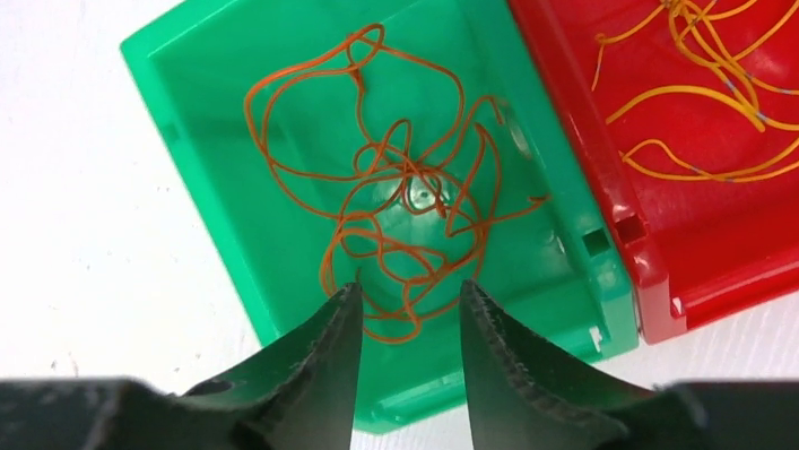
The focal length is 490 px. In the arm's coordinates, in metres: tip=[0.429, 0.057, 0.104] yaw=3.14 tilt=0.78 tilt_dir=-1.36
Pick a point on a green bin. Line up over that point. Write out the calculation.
Green bin: at (200, 115)
Where the gripper would land: (448, 249)
Gap right in the picture ≈ -0.081 m
Gap up in the picture ≈ 0.057 m
Picture right, in the arm's axes = (cos(yaw), sin(yaw)) = (cos(3.14), sin(3.14)) = (-1.000, 0.002)
Picture up, in the arm's axes = (-sin(yaw), cos(yaw)) = (-0.002, -1.000)
Move = gap right · picture right + gap up · picture up = -0.081 · (-1.000, 0.002) + 0.057 · (-0.002, -1.000) = (0.081, -0.057) m
Goal = tip + move = (0.429, 0.057) + (0.081, -0.057) = (0.510, 0.000) m
Length of the move = √(0.081² + (-0.057)²) = 0.099 m
Lined up before the move (within 0.02 m)? 0.099 ≥ 0.02, so no
